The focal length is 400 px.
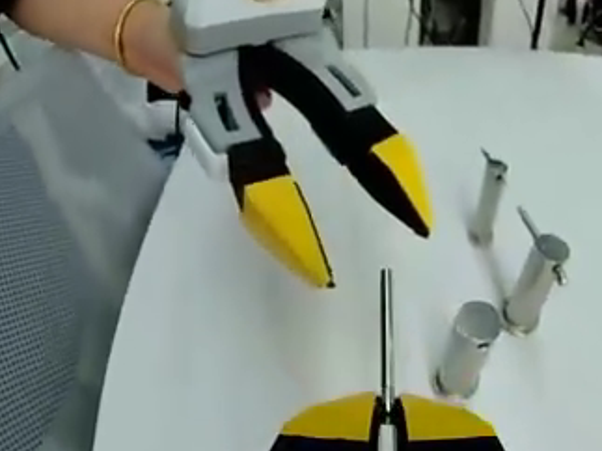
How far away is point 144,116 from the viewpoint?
809 mm

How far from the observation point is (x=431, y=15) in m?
1.997

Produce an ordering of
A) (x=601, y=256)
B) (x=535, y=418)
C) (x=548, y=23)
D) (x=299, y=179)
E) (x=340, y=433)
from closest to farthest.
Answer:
1. (x=340, y=433)
2. (x=535, y=418)
3. (x=601, y=256)
4. (x=299, y=179)
5. (x=548, y=23)

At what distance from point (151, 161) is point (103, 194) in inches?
2.75

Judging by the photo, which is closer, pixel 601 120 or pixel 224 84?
pixel 224 84

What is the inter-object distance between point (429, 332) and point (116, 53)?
10.90 inches

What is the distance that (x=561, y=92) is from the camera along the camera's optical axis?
39.5 centimetres

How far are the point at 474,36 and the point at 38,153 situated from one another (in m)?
0.879

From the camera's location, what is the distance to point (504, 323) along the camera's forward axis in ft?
0.645

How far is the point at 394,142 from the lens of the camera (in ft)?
0.567

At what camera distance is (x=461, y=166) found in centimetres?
30.7

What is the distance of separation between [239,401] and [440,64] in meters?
0.472

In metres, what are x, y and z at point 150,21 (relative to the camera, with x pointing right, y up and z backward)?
(-0.103, 0.129, -0.219)

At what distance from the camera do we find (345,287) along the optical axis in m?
0.237

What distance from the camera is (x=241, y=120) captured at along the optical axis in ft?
0.548

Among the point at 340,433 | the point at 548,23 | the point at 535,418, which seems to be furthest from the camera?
the point at 548,23

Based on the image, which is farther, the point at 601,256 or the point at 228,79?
the point at 601,256

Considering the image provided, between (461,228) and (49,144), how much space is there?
0.324 m

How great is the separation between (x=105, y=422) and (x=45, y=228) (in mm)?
146

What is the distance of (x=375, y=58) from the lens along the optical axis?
50.5 centimetres

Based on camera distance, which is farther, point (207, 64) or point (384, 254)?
point (384, 254)

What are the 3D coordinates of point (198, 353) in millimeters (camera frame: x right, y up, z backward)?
(-61, -73, -216)

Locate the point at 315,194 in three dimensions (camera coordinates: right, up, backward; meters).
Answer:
(0.011, 0.024, -0.304)
